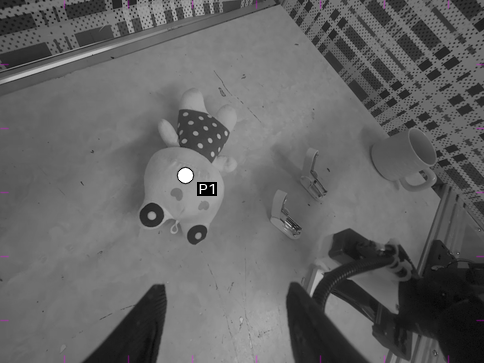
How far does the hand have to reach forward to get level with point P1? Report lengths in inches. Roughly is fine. 7 inches
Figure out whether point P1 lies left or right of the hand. left
